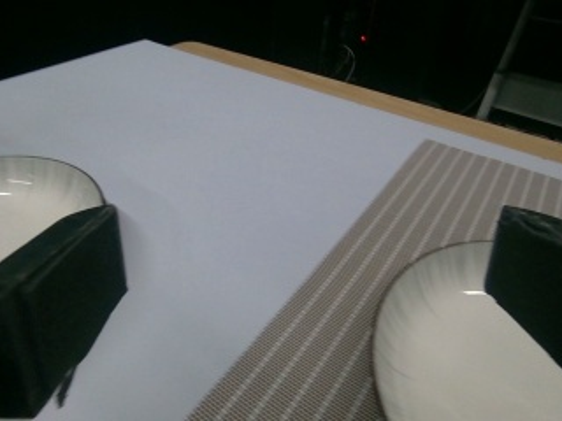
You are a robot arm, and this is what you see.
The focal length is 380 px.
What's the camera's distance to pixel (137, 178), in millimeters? 329
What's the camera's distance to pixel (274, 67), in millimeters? 571
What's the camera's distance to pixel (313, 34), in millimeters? 1521
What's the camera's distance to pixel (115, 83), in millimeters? 483
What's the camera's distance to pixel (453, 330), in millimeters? 218
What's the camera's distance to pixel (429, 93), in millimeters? 1614
